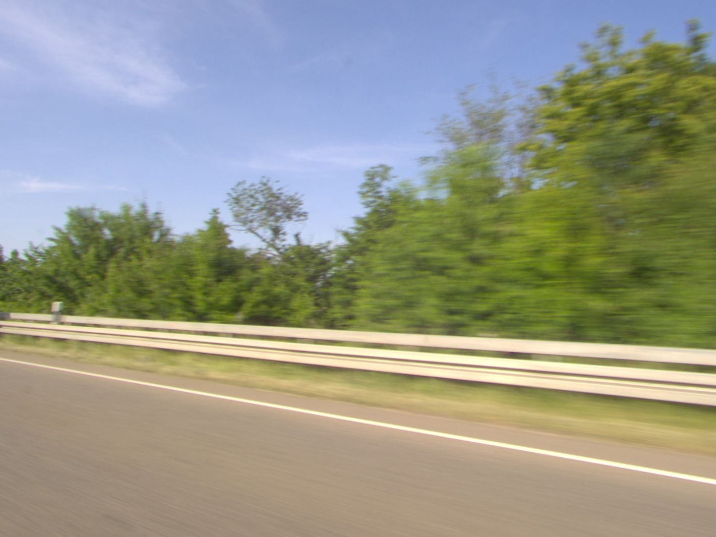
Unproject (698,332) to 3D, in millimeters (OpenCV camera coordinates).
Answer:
(4833, 869, 6688)

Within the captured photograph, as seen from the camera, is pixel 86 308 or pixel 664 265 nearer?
pixel 664 265

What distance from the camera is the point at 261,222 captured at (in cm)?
3274

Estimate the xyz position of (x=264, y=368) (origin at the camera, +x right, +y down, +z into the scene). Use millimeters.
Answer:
(-1576, 1642, 8529)

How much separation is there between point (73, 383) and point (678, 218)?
10694 millimetres

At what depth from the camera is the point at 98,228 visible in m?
21.0

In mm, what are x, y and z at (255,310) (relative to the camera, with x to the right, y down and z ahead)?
(-3167, 1266, 15703)

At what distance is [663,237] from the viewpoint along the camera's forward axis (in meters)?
8.57

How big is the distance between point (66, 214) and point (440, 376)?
22.0 m

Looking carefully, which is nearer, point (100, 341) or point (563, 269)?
point (563, 269)

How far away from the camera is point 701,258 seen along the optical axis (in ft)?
25.0

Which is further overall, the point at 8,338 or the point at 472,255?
the point at 8,338

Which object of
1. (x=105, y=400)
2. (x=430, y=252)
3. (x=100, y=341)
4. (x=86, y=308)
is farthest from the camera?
(x=86, y=308)

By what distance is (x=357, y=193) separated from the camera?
28112 millimetres

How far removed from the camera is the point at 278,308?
1688 centimetres

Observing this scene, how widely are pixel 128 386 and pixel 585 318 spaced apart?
307 inches

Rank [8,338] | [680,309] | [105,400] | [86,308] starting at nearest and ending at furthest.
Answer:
1. [105,400]
2. [680,309]
3. [8,338]
4. [86,308]

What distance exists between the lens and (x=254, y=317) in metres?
16.8

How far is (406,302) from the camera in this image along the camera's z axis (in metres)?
10.6

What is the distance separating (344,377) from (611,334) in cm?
450

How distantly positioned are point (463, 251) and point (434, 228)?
0.93 m

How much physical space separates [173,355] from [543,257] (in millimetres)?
7625

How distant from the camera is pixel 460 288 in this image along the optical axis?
33.2ft
